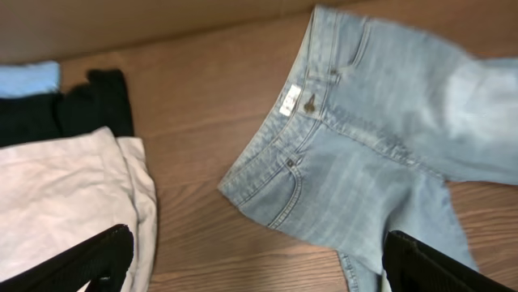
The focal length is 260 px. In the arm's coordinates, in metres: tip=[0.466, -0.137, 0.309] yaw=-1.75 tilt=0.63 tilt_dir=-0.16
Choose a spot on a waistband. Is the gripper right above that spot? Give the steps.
Waistband: pixel (270, 152)
Spot straight below the gripper: (262, 204)
Error right in the picture ≈ 0.013 m
Error up in the picture ≈ 0.081 m
Picture right, in the arm's axes = (cos(yaw), sin(yaw)) = (cos(-1.75), sin(-1.75)) = (-0.178, -0.984)
Picture up, in the arm's axes = (-sin(yaw), cos(yaw)) = (0.984, -0.178)
Move = error right * picture right + error up * picture up = 0.013 * (-0.178, -0.984) + 0.081 * (0.984, -0.178) = (0.077, -0.027) m
Goal = tip + move = (0.466, -0.137) + (0.077, -0.027) = (0.543, -0.164) m
Length of the move = sqrt(0.077^2 + (-0.027)^2) = 0.082 m
Lined up (within 0.02 m)? 0.082 >= 0.02, so no
